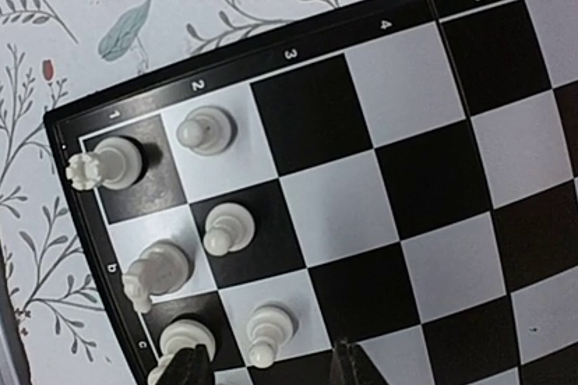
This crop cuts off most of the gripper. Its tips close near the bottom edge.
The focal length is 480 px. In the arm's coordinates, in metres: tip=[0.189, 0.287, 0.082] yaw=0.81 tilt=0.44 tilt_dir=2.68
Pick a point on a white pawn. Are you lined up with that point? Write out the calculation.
White pawn: pixel (229, 226)
Spot straight below the gripper: (290, 276)
Gap right in the picture ≈ -0.018 m
Gap up in the picture ≈ 0.020 m
Picture right, in the arm's axes = (cos(yaw), sin(yaw)) = (cos(0.81), sin(0.81)) = (0.689, 0.724)
Picture up, in the arm's axes = (-sin(yaw), cos(yaw)) = (-0.724, 0.689)
Move = gap right * picture right + gap up * picture up = -0.018 * (0.689, 0.724) + 0.020 * (-0.724, 0.689) = (-0.027, 0.001) m
Target = tip + move = (0.189, 0.287) + (-0.027, 0.001) = (0.162, 0.288) m
Distance to move = sqrt((-0.027)^2 + 0.001^2) = 0.027 m
Lined up (within 0.02 m)? 0.027 >= 0.02, so no
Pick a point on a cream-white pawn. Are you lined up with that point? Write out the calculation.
Cream-white pawn: pixel (270, 324)
Spot straight below the gripper: (290, 276)
Gap right in the picture ≈ -0.007 m
Gap up in the picture ≈ -0.015 m
Picture right, in the arm's axes = (cos(yaw), sin(yaw)) = (cos(0.81), sin(0.81)) = (0.689, 0.724)
Picture up, in the arm's axes = (-sin(yaw), cos(yaw)) = (-0.724, 0.689)
Move = gap right * picture right + gap up * picture up = -0.007 * (0.689, 0.724) + (-0.015) * (-0.724, 0.689) = (0.006, -0.015) m
Target = tip + move = (0.189, 0.287) + (0.006, -0.015) = (0.195, 0.272) m
Distance to move = sqrt(0.006^2 + (-0.015)^2) = 0.016 m
Lined up (within 0.02 m)? 0.016 < 0.02, so yes
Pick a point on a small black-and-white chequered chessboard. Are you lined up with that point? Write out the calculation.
Small black-and-white chequered chessboard: pixel (444, 156)
Spot straight below the gripper: (290, 276)
Gap right in the picture ≈ 0.050 m
Gap up in the picture ≈ 0.039 m
Picture right, in the arm's axes = (cos(yaw), sin(yaw)) = (cos(0.81), sin(0.81)) = (0.689, 0.724)
Picture up, in the arm's axes = (-sin(yaw), cos(yaw)) = (-0.724, 0.689)
Move = gap right * picture right + gap up * picture up = 0.050 * (0.689, 0.724) + 0.039 * (-0.724, 0.689) = (0.006, 0.063) m
Target = tip + move = (0.189, 0.287) + (0.006, 0.063) = (0.195, 0.350) m
Distance to move = sqrt(0.006^2 + 0.063^2) = 0.063 m
Lined up (within 0.02 m)? 0.063 >= 0.02, so no
